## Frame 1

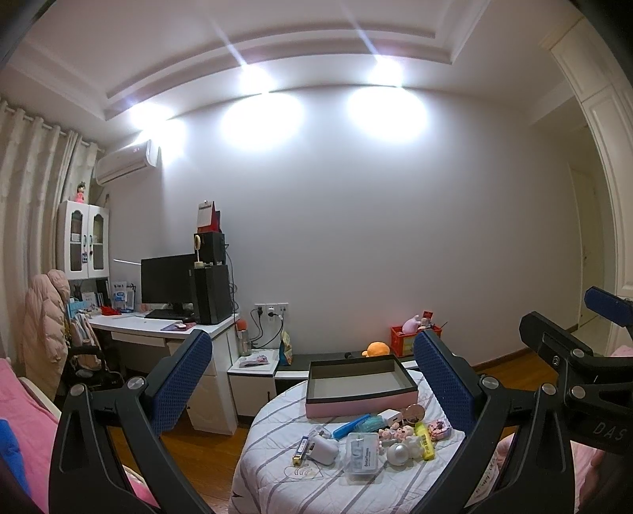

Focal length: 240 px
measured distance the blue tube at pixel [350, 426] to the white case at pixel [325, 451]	0.3 feet
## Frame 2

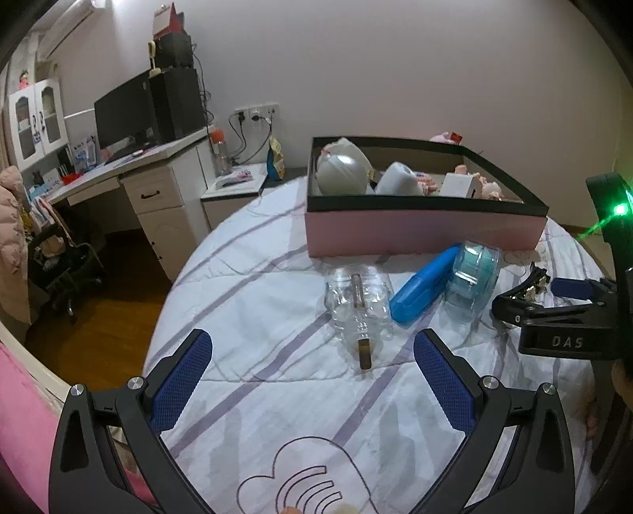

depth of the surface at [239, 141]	4.0 feet
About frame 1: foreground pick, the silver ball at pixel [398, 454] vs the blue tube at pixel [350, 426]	the silver ball
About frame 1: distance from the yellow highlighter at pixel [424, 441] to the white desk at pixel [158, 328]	4.9 feet
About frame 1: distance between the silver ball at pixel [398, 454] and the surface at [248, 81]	7.5 feet
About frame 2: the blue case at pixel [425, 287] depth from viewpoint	0.5 feet
